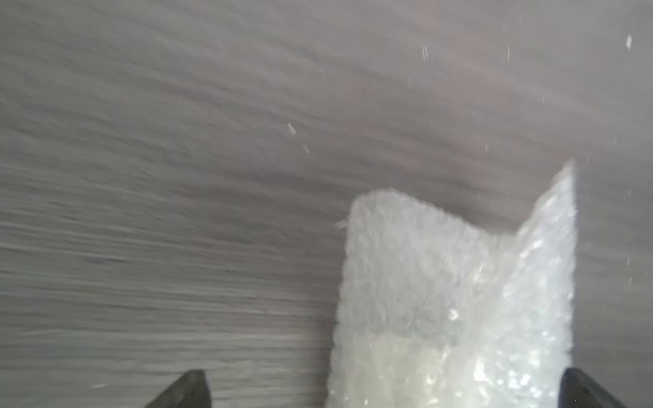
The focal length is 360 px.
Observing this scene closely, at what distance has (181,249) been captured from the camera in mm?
174

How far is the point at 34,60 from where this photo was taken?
0.564 ft

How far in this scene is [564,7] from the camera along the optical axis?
31.5 cm

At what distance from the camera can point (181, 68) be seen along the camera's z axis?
191 millimetres

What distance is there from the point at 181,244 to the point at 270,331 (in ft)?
0.182

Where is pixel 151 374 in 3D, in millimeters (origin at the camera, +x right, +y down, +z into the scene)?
(-70, 65, 161)

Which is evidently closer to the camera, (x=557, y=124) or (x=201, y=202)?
(x=201, y=202)

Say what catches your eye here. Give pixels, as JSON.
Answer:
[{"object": "pale cream-white vase", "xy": [400, 395]}]

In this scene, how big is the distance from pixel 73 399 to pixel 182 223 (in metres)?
0.072

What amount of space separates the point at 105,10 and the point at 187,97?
0.052 m

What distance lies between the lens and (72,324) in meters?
0.157

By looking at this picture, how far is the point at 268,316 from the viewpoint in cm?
17.9

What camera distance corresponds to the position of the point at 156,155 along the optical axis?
17.9cm

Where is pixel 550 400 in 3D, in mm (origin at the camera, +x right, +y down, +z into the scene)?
(91, 75, 137)

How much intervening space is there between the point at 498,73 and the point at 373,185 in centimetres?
14.7

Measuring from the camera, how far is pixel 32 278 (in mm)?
157

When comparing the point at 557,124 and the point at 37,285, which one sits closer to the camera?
the point at 37,285
